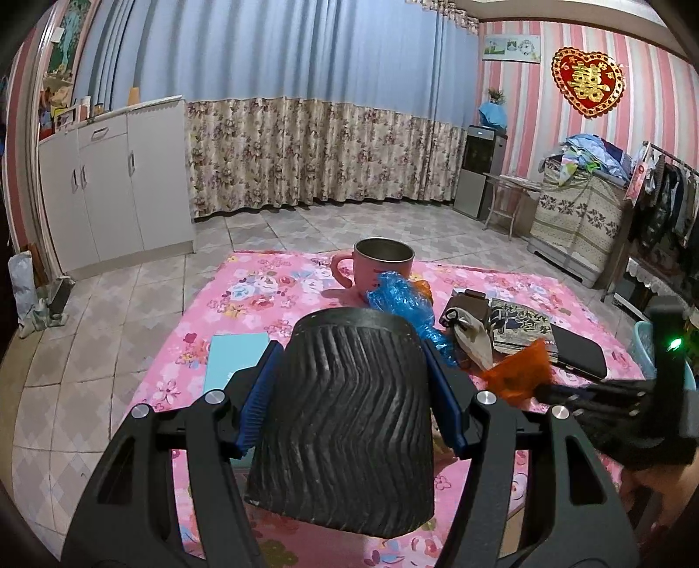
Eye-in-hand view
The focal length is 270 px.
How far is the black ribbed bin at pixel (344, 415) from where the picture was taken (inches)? about 2.5 inches
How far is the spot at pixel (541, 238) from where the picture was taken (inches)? about 74.5 inches
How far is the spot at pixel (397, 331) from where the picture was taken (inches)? about 3.5 inches
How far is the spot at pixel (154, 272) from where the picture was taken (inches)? about 47.8 inches
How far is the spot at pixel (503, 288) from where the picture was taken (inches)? about 16.6 inches
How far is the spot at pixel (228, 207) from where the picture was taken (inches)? about 77.5 inches
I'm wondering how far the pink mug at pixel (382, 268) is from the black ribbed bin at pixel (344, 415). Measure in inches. about 10.2 inches
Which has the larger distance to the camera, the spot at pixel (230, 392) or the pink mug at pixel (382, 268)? the pink mug at pixel (382, 268)
